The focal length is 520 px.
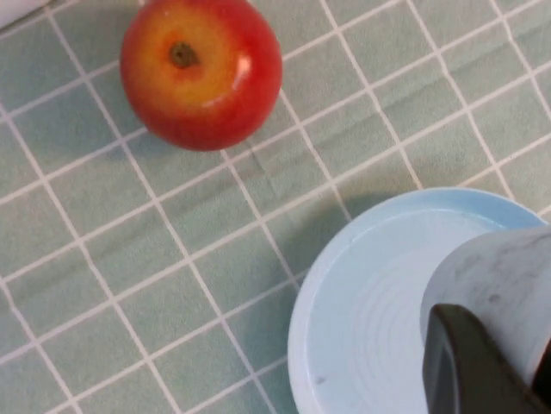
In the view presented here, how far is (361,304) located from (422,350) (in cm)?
4.5

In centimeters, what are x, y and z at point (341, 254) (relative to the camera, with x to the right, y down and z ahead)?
(3.7, 2.5, 30.3)

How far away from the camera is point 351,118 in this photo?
1.014ft

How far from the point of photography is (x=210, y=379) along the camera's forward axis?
300 mm

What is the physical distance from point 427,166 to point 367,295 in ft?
0.277

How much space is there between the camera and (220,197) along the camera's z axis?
30.0cm

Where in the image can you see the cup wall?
(498, 285)

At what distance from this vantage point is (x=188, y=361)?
299mm

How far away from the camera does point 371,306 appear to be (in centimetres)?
30.6

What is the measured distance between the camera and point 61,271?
0.956ft

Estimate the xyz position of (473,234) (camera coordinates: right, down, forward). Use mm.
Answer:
(115, 13, 310)

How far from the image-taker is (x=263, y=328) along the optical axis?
0.994ft

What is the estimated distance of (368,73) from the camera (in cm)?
31.1

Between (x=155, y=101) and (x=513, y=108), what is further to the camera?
(x=513, y=108)

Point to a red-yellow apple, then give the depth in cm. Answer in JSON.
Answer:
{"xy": [200, 70], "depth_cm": 23.4}

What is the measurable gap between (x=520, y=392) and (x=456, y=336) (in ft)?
0.061

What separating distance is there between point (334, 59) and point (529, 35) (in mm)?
122
